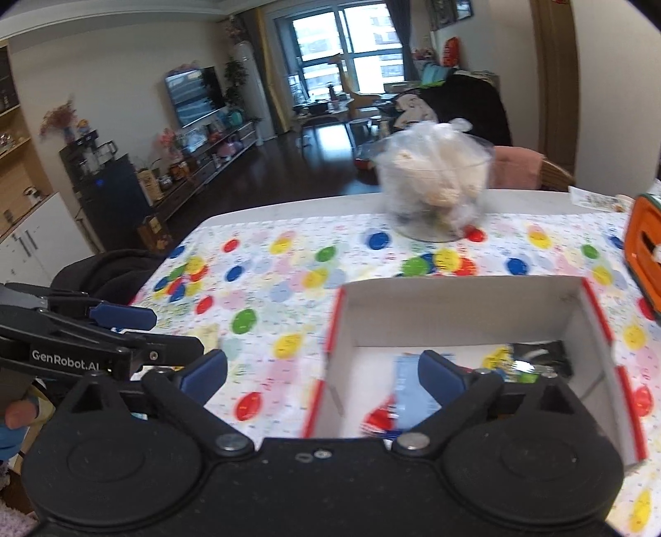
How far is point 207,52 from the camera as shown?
3246 mm

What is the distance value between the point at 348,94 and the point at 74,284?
165.56 inches

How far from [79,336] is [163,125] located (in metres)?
3.617

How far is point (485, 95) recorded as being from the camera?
149.6cm

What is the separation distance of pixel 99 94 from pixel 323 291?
3.067 m

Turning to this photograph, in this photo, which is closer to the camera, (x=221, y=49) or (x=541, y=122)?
(x=541, y=122)

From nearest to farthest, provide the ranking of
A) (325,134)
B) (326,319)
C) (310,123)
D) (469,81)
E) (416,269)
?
(326,319) → (416,269) → (469,81) → (310,123) → (325,134)

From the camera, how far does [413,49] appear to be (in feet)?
11.437

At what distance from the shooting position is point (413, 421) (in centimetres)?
25.3

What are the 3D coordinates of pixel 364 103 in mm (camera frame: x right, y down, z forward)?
(564, -2561, 3864)

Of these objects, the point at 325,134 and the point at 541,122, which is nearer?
the point at 541,122

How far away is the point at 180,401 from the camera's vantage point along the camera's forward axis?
0.235ft

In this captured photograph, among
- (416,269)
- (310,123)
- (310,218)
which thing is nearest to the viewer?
(416,269)

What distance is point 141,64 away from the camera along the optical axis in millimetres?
2268

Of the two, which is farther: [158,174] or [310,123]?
[310,123]

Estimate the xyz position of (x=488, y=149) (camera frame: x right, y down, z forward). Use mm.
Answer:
(279, -226, 438)

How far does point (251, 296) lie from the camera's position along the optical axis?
0.513 metres

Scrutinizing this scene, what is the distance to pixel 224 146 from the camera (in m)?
3.502

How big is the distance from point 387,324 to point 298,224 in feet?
1.256

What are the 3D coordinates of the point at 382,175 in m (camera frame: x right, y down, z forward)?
(0.104, -0.193, 0.530)

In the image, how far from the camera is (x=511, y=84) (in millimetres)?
1446

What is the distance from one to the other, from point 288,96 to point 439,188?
4.855m

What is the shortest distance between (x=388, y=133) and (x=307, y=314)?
174.3cm
